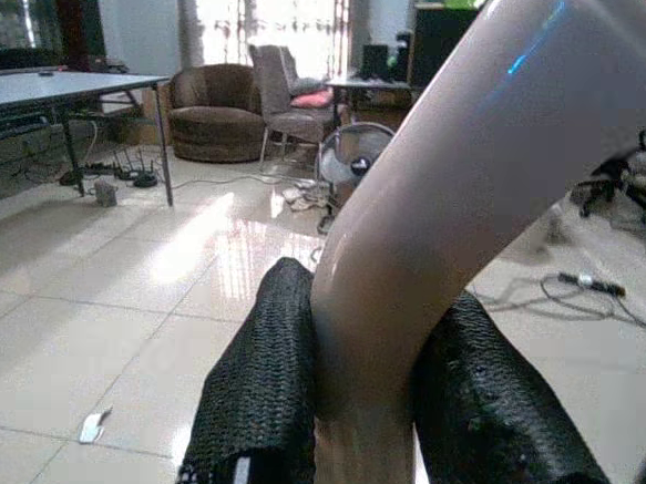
Operator: Please report the distance between the lens and point (x=106, y=450). Tell me briefly.
Robot: Point (x=106, y=450) has a depth from the camera of 39.1in.
Operator: Please report the distance between the lens and point (x=462, y=209). Tell me briefly.
Robot: Point (x=462, y=209) has a depth from the camera of 2.5in.
Operator: Please report the distance between the lens and point (x=498, y=341). Tell me briefly.
Robot: Point (x=498, y=341) has a depth from the camera of 2.7in.
Operator: Please report the distance between the lens and point (x=400, y=341). Tell me briefly.
Robot: Point (x=400, y=341) has a depth from the camera of 2.7in.
